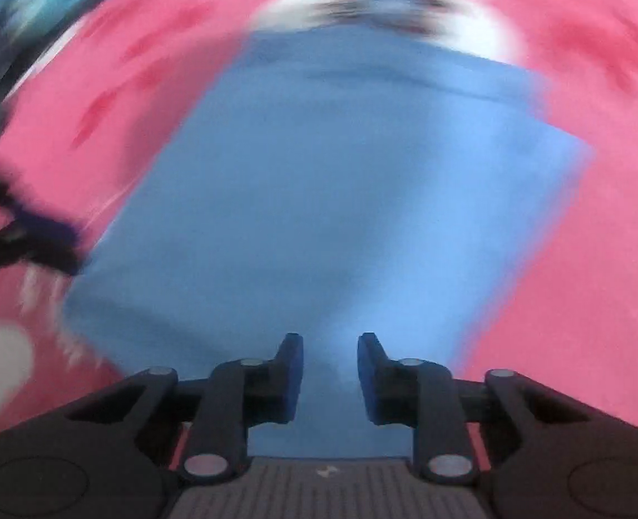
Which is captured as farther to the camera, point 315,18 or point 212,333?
point 315,18

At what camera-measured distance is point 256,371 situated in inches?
3.75

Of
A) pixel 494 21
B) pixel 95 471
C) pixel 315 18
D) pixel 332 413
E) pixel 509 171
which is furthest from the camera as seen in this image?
pixel 315 18

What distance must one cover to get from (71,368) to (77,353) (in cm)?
1.2

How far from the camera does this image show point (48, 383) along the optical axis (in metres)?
0.244

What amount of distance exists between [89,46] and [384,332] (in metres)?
0.493

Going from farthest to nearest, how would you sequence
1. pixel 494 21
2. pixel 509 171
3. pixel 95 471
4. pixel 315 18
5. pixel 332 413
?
pixel 315 18 → pixel 494 21 → pixel 509 171 → pixel 332 413 → pixel 95 471

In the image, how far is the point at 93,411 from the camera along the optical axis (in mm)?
69

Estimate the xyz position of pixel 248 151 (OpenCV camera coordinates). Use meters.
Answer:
(-0.046, -0.070, 0.266)

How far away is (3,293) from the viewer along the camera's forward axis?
29.1 centimetres

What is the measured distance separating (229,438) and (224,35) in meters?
0.364

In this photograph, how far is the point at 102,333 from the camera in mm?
246

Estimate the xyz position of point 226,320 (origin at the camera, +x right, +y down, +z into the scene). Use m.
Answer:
(-0.050, 0.033, 0.224)

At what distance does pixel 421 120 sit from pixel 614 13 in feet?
0.717

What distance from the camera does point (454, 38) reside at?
26.7 cm

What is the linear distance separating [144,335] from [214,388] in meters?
0.173

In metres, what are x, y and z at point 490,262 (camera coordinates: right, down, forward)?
(0.086, 0.002, 0.200)

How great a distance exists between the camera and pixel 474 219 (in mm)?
209

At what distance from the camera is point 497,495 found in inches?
1.94

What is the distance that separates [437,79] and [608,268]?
0.154 metres

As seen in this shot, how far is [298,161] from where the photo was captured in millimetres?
251

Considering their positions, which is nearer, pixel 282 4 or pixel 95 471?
pixel 95 471

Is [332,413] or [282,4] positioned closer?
[332,413]
